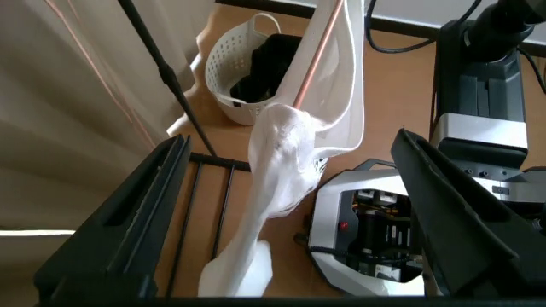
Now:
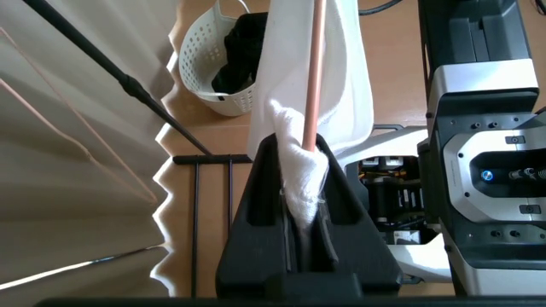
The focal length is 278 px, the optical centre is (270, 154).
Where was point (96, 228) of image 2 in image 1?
[96, 201]
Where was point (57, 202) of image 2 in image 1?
[69, 167]
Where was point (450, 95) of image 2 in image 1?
[450, 139]
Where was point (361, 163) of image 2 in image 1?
[356, 193]
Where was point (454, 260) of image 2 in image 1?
[429, 289]
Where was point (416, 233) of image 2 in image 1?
[397, 270]
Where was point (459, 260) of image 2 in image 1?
[434, 289]
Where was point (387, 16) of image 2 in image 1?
[406, 63]
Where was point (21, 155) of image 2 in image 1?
[52, 116]
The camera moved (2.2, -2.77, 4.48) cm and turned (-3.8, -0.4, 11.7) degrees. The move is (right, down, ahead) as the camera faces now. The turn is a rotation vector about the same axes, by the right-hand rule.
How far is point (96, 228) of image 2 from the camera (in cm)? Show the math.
Match in image 1: (96, 201)
Lens distortion: small
With the camera's turn undone = (96, 201) rotated by (3.8, 0.4, -11.7) degrees = (112, 216)
Disparity in x = 112 - 96 = 16 px
Pixels from centre = 112 - 270 = -158 px
Depth = (focal length * move right - pixels from centre * move ahead) / disparity = (278 * 2.2 - (-158) * 4.48) / 16 = (611.6 - (-707.84)) / 16 = 1319.44 / 16 = 82.5 cm
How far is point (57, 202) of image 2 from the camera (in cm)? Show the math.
Match in image 1: (69, 167)
Lens distortion: small
With the camera's turn undone = (69, 167) rotated by (3.8, 0.4, -11.7) degrees = (78, 189)
Disparity in x = 78 - 57 = 21 px
Pixels from centre = 78 - 270 = -192 px
Depth = (focal length * move right - pixels from centre * move ahead) / disparity = (278 * 2.2 - (-192) * 4.48) / 21 = (611.6 - (-860.16)) / 21 = 1471.76 / 21 = 70.1 cm
